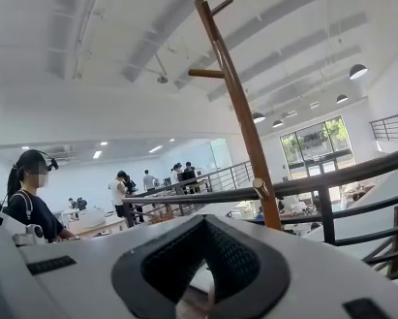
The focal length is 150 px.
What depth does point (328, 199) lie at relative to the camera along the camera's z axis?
569mm

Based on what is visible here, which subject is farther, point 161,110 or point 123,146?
point 123,146

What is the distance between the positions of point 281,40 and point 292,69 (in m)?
1.464

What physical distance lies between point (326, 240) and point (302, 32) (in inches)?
170.58

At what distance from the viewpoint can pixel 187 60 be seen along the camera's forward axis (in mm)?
2967

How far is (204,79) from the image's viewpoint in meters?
3.834

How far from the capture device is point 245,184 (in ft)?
18.164

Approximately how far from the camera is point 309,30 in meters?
2.199

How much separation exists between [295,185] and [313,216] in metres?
0.220

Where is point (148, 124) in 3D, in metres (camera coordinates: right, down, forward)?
(-1.236, -0.836, 3.397)

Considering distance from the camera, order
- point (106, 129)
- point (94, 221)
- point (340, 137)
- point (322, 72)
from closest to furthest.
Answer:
point (94, 221) → point (106, 129) → point (322, 72) → point (340, 137)

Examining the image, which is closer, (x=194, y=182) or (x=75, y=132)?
(x=75, y=132)

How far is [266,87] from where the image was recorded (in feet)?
15.024

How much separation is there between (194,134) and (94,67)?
3.079m

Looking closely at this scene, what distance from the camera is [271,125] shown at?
241.96 inches

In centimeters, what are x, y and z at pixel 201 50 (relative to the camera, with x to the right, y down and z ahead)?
(4.6, -248.4, 282.1)

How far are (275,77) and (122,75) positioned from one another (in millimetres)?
4574

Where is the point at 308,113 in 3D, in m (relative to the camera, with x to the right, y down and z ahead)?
(4.615, -1.840, 5.031)

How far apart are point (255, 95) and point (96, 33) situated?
500.5 centimetres

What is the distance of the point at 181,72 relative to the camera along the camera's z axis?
334.6 cm

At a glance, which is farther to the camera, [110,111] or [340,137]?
[340,137]

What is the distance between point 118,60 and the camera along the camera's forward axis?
222.0 cm

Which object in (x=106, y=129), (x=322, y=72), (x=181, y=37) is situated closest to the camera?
(x=181, y=37)
